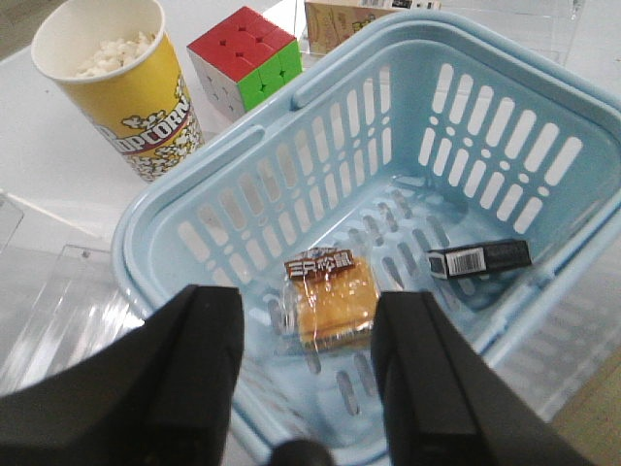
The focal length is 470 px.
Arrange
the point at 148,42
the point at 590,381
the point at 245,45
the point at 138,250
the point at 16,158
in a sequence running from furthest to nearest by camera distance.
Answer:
1. the point at 16,158
2. the point at 245,45
3. the point at 148,42
4. the point at 590,381
5. the point at 138,250

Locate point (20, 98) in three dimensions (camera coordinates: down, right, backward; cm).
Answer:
(-15.3, -39.4, -65.1)

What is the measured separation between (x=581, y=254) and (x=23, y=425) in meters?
0.274

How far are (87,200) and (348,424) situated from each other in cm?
37.8

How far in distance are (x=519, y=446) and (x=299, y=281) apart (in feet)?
1.130

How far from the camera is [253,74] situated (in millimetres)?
503

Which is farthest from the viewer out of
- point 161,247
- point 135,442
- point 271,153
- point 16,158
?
point 16,158

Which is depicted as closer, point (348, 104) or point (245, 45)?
point (348, 104)

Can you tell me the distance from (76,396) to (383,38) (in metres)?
0.357

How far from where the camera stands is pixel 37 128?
24.37 inches

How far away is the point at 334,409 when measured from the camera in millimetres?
402

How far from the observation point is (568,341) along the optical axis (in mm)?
418

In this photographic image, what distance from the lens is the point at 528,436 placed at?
0.225 ft

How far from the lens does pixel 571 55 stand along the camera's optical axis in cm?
58.8

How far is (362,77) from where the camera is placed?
38.2 cm

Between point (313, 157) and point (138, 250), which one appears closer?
point (138, 250)

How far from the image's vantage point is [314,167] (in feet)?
1.359

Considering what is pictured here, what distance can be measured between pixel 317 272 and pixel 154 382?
1.078ft

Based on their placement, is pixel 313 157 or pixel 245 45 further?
pixel 245 45

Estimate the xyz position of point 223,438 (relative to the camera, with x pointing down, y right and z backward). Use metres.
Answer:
(0.042, -0.016, -0.089)

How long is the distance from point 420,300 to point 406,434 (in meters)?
0.035

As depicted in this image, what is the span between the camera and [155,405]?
78mm

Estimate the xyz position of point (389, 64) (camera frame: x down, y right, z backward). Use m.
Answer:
(-0.122, 0.065, -0.395)
